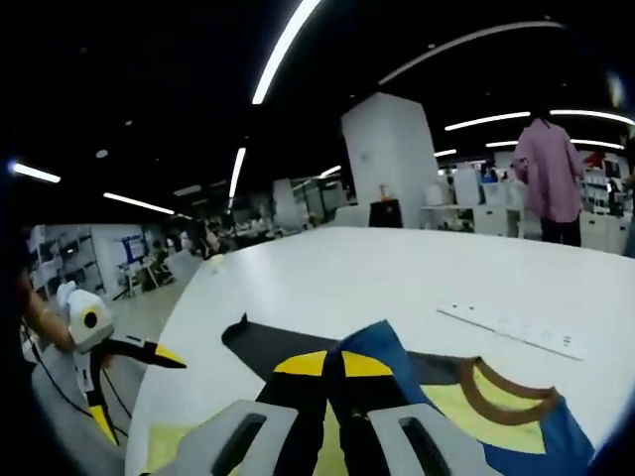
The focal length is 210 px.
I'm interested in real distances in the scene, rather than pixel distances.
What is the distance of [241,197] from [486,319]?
18.330 feet

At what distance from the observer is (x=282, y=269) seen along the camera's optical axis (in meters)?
0.819

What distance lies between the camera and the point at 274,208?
207.06 inches

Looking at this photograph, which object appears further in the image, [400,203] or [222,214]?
[222,214]

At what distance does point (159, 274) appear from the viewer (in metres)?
4.202

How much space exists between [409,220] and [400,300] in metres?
2.495

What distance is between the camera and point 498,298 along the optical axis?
0.306 meters

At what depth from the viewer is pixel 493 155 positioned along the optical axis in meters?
3.902

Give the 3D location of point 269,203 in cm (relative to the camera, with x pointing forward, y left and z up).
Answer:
(523.9, 155.7, 136.2)

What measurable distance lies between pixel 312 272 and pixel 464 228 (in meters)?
2.525

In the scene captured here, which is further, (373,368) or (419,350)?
(419,350)

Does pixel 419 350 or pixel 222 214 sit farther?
pixel 222 214

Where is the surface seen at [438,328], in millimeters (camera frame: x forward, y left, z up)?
(293, -175, -117)

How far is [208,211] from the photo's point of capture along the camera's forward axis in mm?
4995

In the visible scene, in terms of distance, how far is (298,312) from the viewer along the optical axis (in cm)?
44.8

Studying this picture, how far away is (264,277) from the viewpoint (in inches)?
30.03

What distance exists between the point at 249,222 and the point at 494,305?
5.404 m
